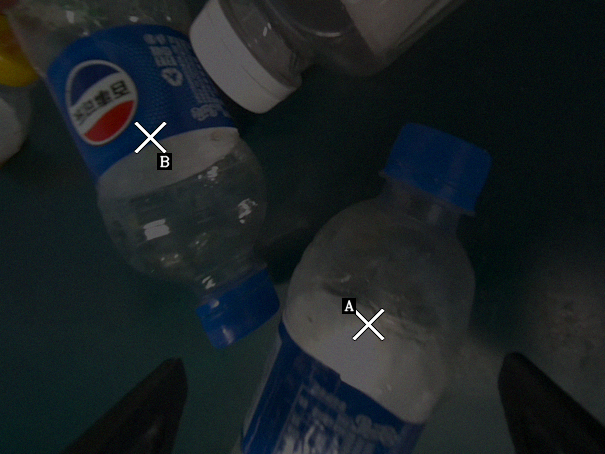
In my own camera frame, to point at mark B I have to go up.
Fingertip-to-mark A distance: 24 mm.
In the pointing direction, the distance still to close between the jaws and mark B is 44 mm.
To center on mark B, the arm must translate left.
